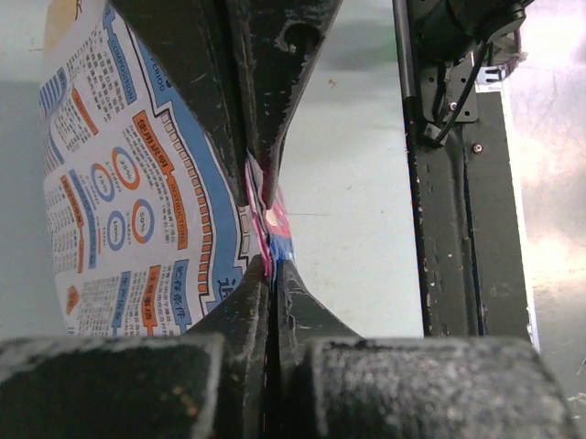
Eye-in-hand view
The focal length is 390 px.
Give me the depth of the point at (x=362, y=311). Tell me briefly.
About 419 millimeters from the camera.
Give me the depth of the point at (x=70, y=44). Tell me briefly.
About 239 millimeters from the camera.
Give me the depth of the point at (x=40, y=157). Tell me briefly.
About 382 millimeters from the camera.
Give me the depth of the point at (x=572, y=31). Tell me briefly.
About 507 millimeters from the camera.
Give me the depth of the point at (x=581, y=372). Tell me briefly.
About 449 millimeters from the camera.
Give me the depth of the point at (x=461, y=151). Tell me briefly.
About 457 millimeters from the camera.
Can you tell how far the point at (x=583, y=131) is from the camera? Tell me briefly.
Approximately 491 millimeters.
